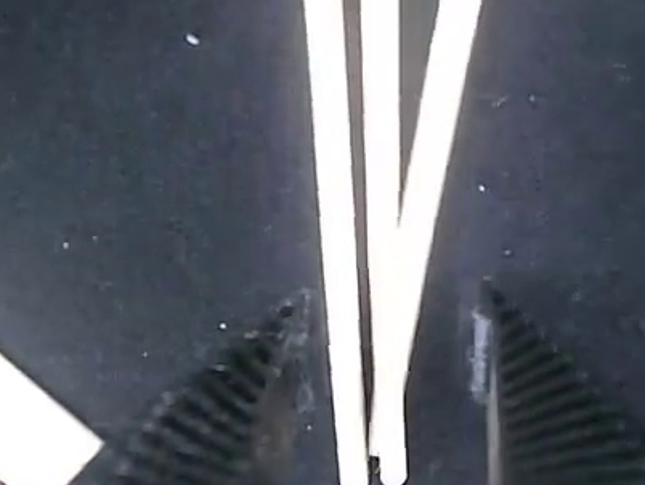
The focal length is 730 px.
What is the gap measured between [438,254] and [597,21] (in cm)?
4.9

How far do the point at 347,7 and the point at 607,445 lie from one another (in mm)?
73

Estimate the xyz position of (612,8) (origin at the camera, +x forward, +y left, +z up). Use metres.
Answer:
(0.108, -0.044, 0.036)

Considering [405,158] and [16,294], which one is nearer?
[405,158]

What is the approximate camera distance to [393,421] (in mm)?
156

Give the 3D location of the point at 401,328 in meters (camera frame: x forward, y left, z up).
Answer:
(0.143, -0.016, -0.017)

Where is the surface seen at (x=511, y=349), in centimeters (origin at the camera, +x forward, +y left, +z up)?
(11.1, -2.9, -1.7)

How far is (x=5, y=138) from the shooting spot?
0.131m

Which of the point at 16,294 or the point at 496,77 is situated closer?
the point at 496,77

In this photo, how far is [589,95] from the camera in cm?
11.5

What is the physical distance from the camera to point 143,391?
0.526 feet

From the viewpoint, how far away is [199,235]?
13.8cm

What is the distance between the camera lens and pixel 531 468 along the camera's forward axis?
88 millimetres

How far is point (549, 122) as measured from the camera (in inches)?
4.67

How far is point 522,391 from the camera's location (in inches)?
4.02

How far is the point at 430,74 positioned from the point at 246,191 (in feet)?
0.129

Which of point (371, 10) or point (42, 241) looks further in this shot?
point (42, 241)

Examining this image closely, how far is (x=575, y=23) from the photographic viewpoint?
109mm

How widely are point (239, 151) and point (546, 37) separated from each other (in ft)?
0.179

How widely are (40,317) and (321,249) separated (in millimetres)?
59

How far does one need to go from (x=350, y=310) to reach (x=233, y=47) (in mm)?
55
